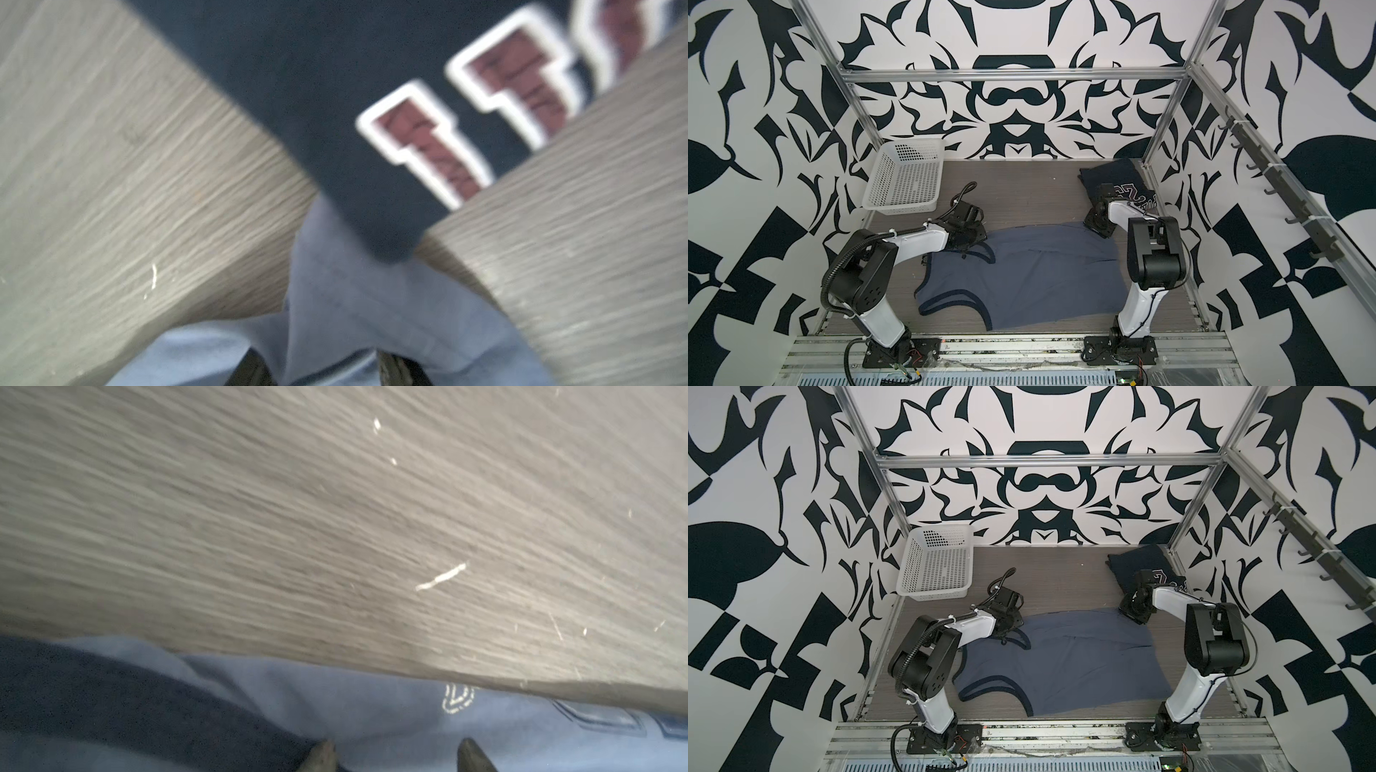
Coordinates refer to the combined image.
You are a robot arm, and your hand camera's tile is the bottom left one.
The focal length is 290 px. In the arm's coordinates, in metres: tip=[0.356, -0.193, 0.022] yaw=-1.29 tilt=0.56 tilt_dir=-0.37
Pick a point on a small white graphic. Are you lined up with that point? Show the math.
Small white graphic: at (458, 700)
Going straight down, the gripper lands at: (378, 747)
Gap right in the image ≈ 0.033 m
Gap up in the image ≈ 0.012 m
Image right, in the arm's axes = (cos(yaw), sin(yaw)) = (cos(-1.29), sin(-1.29)) = (0.277, -0.961)
Image up, in the arm's axes = (-sin(yaw), cos(yaw)) = (0.961, 0.277)
Move = gap right · image right + gap up · image up = 0.033 · (0.277, -0.961) + 0.012 · (0.961, 0.277) = (0.021, -0.028) m
Target = tip + move = (0.356, -0.193) + (0.021, -0.028) = (0.377, -0.221) m
Length of the move = √(0.021² + (-0.028)²) = 0.035 m
Lined up (within 0.02 m)? 0.035 ≥ 0.02, so no
